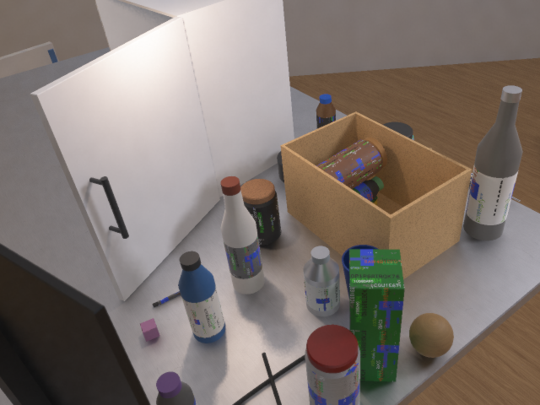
[INFO] nearest pick (the box seen at x=376, y=310, the bottle seen at x=201, y=299): the box
[INFO] farther from lens, the jar seen at x=332, y=366 or the surface at x=246, y=177: the surface at x=246, y=177
[INFO] depth of the surface at x=408, y=153: 962 mm
[INFO] the surface at x=144, y=240 range from camera: 933 mm
[INFO] the bottle seen at x=201, y=299 distance from the jar seen at x=332, y=366: 251 mm
[INFO] camera-to-surface at x=467, y=205 distance: 945 mm
